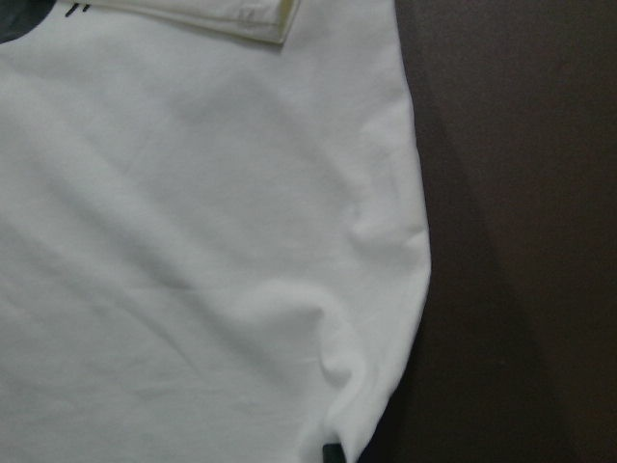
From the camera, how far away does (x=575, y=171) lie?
18.2cm

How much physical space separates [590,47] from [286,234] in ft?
0.489

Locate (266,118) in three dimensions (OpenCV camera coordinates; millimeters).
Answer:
(-20, -52, 208)

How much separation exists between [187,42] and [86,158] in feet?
0.251

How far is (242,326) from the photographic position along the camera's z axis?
20.5cm

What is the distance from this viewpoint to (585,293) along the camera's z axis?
18.0 cm

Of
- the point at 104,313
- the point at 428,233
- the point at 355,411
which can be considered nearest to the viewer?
the point at 355,411

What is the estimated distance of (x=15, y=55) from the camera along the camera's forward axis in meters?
0.234

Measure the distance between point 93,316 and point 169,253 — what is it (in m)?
0.051

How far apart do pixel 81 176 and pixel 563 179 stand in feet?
0.729

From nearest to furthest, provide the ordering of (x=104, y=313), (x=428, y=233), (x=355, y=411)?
1. (x=355, y=411)
2. (x=428, y=233)
3. (x=104, y=313)

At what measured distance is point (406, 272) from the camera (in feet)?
0.624

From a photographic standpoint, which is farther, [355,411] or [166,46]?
[166,46]

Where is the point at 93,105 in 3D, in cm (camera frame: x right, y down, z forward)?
(-10.8, -6.3, 22.4)

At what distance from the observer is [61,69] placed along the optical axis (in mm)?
228

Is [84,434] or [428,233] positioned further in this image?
[84,434]

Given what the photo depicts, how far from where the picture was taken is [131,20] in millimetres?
222

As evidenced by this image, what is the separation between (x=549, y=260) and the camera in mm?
183

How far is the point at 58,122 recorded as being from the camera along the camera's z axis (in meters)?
0.226

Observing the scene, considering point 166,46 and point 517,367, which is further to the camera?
point 166,46

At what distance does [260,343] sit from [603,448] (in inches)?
5.76

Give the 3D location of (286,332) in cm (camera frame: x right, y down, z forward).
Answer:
(-1.0, 4.6, 20.1)

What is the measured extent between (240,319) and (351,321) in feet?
0.169
